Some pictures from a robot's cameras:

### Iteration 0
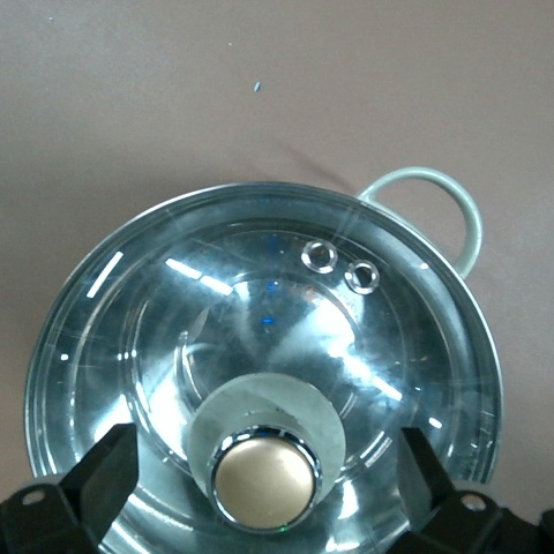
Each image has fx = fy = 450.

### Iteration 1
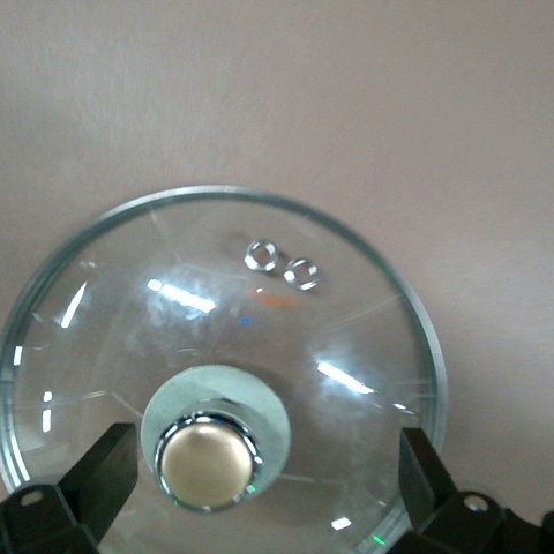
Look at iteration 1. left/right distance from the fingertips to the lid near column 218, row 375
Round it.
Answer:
1in left
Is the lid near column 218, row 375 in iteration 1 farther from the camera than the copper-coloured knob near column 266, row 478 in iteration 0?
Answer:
yes
